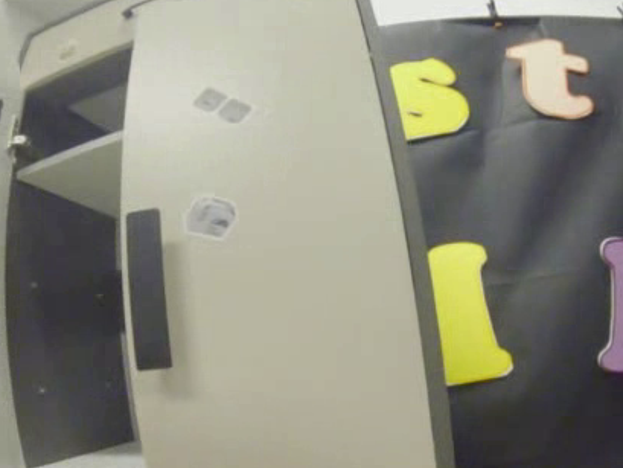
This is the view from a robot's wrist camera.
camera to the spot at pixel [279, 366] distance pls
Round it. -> 38 centimeters
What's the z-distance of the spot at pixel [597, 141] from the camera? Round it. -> 91 centimeters
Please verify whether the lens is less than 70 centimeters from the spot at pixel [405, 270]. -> yes
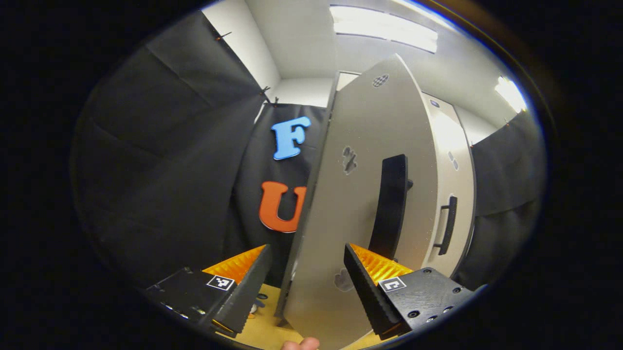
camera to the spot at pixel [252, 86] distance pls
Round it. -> 83 centimeters
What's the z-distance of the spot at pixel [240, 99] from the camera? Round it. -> 77 centimeters
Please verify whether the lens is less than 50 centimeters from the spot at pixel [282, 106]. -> no
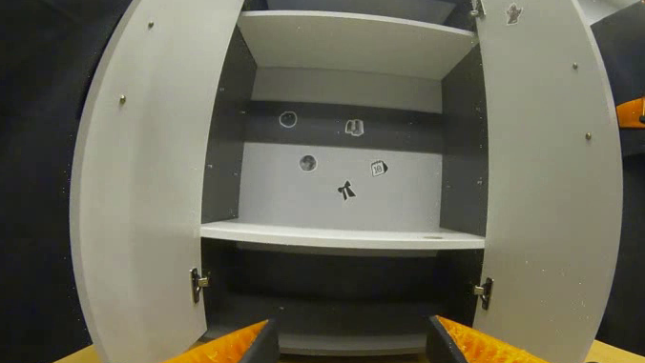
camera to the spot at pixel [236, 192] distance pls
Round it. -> 67 centimeters
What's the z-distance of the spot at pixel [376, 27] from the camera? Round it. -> 50 centimeters
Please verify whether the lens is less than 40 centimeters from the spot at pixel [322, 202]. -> no
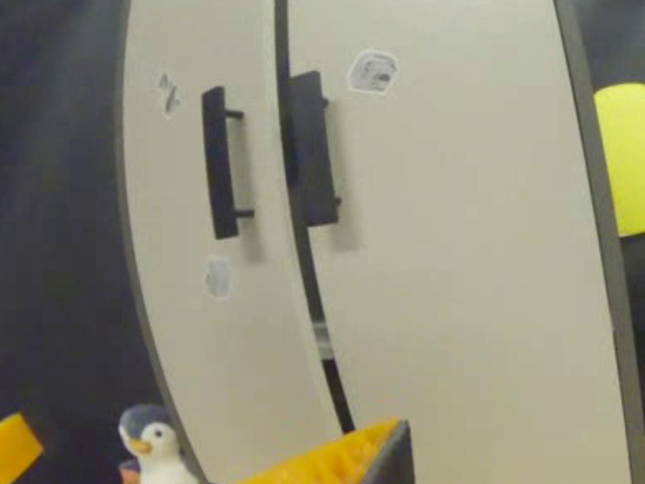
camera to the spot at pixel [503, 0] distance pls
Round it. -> 39 centimeters
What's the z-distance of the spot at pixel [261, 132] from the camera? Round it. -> 51 centimeters
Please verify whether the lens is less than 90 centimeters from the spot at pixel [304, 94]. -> yes
